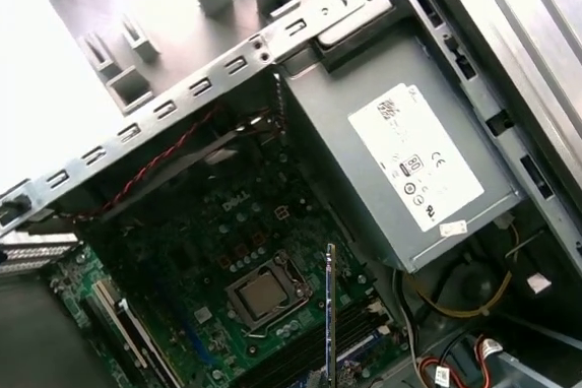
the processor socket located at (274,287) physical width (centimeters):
7
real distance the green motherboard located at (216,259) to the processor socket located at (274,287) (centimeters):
6
